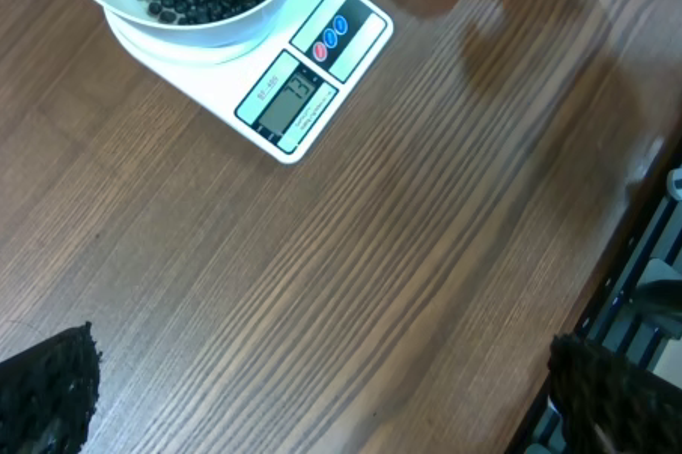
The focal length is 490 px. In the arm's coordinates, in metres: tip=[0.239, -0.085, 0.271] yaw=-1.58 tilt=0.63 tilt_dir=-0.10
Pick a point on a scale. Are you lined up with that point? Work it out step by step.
Scale: pixel (271, 83)
Going straight down, the gripper lands at: (311, 290)
Offset right in the image ≈ -0.032 m
Offset up in the image ≈ 0.158 m
Image right, in the arm's axes = (cos(yaw), sin(yaw)) = (cos(-1.58), sin(-1.58)) = (-0.009, -1.000)
Image up, in the arm's axes = (-sin(yaw), cos(yaw)) = (1.000, -0.009)
Move = offset right × image right + offset up × image up = -0.032 × (-0.009, -1.000) + 0.158 × (1.000, -0.009) = (0.158, 0.031) m
New position = tip + move = (0.239, -0.085) + (0.158, 0.031) = (0.397, -0.054) m
Length of the move = √(0.158² + 0.031²) = 0.161 m
Lined up (within 0.02 m)? 0.161 ≥ 0.02, so no
